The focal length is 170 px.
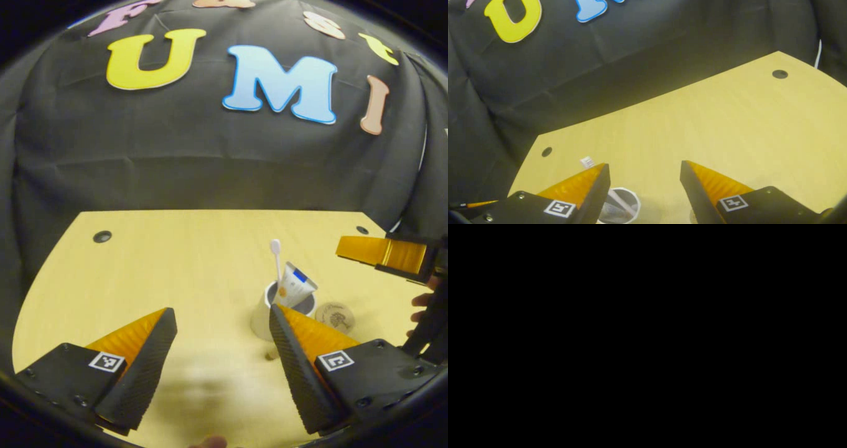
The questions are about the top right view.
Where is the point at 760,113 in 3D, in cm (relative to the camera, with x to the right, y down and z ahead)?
(25.5, 0.6, 32.1)

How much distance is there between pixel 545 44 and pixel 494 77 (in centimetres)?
37.9

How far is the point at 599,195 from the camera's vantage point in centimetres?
11.0

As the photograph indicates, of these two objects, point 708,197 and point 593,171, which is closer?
point 708,197

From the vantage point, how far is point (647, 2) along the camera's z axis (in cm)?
39.0

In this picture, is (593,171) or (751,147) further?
(751,147)

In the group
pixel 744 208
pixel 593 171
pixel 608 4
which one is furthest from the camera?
pixel 608 4

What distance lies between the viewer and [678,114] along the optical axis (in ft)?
1.52

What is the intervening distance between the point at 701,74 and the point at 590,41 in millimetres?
386

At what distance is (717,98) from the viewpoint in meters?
0.44

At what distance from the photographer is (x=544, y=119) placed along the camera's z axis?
69.7 cm

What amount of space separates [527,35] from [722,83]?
0.69m

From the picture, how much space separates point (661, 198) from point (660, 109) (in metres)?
0.31

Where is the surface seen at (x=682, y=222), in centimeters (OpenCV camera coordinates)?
(5.7, 18.9, 20.1)

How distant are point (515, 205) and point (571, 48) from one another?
0.55 m

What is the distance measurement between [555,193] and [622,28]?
0.49 m

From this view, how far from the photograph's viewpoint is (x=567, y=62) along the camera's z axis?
51.7 cm

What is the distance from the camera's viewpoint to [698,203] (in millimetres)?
98

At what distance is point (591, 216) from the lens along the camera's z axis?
8.5 centimetres

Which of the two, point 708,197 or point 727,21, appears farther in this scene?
point 727,21

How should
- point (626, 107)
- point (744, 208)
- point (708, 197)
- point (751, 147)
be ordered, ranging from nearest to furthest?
point (744, 208), point (708, 197), point (751, 147), point (626, 107)

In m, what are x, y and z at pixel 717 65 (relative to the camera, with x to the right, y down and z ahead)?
(0.240, -0.178, 0.526)

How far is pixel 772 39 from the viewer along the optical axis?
45.9 centimetres
